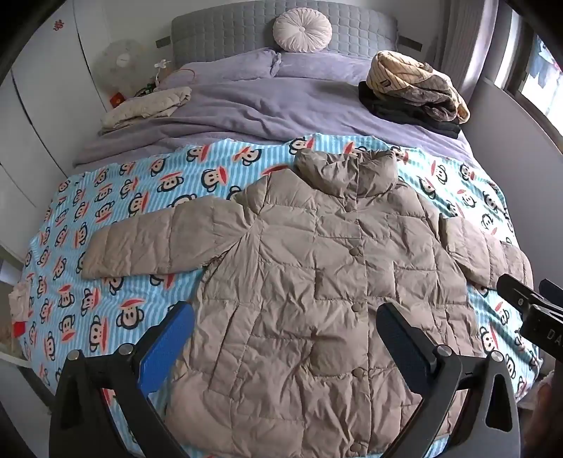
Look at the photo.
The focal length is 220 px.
Which is nearer to us in this shot, pixel (233,237) or pixel (161,106)?
pixel (233,237)
Does the camera see pixel (240,107) from a shorter distance than pixel (306,289)? Answer yes or no.
no
What's the length of the vector from pixel (161,106) to pixel (207,205)?
approx. 62.6 cm
Which is the far one, pixel (203,386) or pixel (417,87)?
pixel (417,87)
Tell me the distance from the camera to pixel (207,205).
approx. 43.1 cm
I want to know how far pixel (240,107) is from pixel (417,87).
approx. 66.0 cm
What's the 3D distance pixel (306,289) to pixel (233,237)?
approx. 16.3 cm
